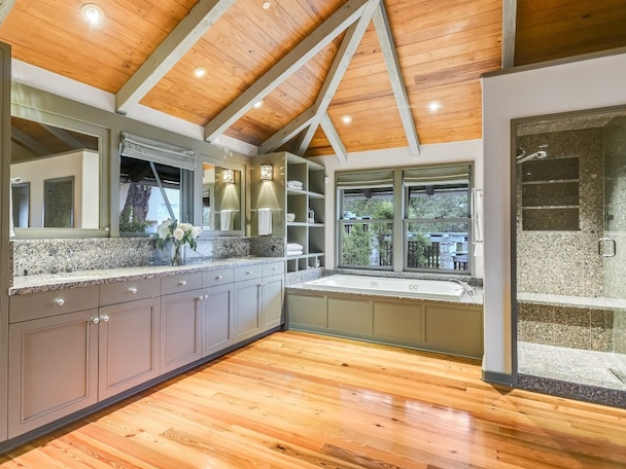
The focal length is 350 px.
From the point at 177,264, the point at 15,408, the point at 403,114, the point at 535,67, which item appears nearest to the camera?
the point at 15,408

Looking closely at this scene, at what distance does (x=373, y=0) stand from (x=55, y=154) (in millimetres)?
2833

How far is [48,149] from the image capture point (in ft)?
8.61

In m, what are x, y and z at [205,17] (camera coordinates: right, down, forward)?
(-0.79, -1.59, 2.51)

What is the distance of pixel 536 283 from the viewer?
3.93 metres

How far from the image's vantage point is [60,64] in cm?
259

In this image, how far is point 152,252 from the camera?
3.35 m

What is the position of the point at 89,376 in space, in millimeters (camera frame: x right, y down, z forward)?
(-1470, 936, 2265)

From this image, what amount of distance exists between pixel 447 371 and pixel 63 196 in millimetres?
3554

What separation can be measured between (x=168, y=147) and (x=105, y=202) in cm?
87

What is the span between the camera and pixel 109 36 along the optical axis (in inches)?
101

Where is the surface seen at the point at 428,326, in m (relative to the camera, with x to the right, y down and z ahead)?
(1.20, 0.96, 3.63)

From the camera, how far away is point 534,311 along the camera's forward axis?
3.84 metres

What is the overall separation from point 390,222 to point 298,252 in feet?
4.65

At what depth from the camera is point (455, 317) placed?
3.50m

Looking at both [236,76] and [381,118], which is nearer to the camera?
[236,76]

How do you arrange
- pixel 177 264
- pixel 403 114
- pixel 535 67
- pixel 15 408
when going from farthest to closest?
pixel 403 114 > pixel 177 264 > pixel 535 67 > pixel 15 408

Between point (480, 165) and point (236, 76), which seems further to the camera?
point (480, 165)

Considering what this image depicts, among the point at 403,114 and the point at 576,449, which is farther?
the point at 403,114

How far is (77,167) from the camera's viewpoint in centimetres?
283

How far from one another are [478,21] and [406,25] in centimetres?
60

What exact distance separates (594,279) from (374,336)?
236 cm

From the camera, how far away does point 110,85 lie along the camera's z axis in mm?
2939
